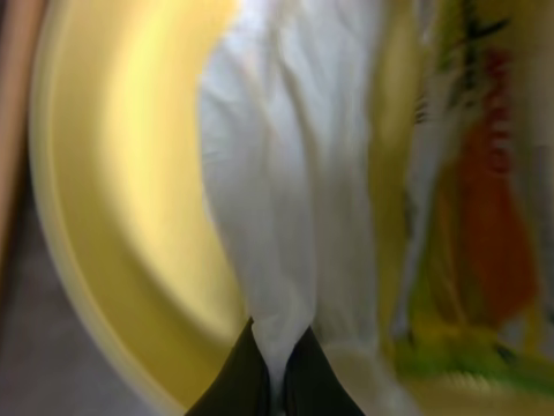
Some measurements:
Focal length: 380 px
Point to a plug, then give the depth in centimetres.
This photo doesn't show any plug.
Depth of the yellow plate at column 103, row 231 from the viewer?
The yellow plate at column 103, row 231 sits about 10.8 cm away.
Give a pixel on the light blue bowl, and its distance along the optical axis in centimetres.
I can't see the light blue bowl here.
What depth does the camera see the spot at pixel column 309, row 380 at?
Approximately 6.5 cm.
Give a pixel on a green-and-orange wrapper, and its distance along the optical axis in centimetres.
column 472, row 231, 10.1 cm
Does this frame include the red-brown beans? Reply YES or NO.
NO.
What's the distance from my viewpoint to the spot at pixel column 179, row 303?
Its depth is about 11.2 cm.
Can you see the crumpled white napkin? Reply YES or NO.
YES.
